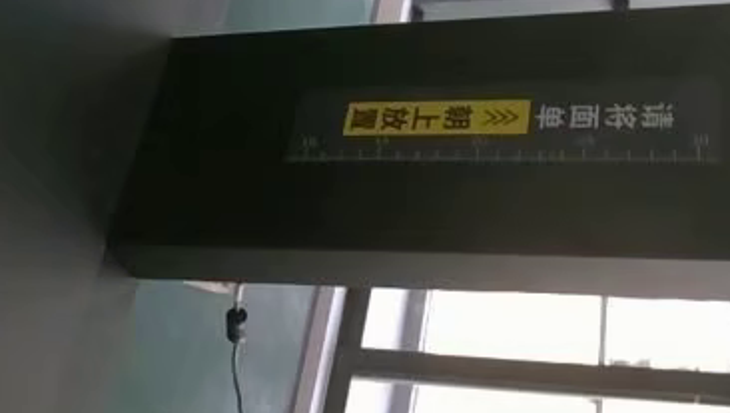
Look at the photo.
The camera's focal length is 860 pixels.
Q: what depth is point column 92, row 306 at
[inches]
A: Roughly 17.6 inches
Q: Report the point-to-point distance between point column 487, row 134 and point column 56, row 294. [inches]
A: Roughly 9.0 inches
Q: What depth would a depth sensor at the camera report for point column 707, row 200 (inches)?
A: Roughly 15.7 inches
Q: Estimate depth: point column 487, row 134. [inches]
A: Roughly 17.5 inches
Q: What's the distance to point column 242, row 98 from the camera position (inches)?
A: Roughly 19.3 inches
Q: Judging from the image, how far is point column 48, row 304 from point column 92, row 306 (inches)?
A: Roughly 1.6 inches
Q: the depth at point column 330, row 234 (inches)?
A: Roughly 16.9 inches
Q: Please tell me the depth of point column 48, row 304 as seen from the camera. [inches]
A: Roughly 16.1 inches
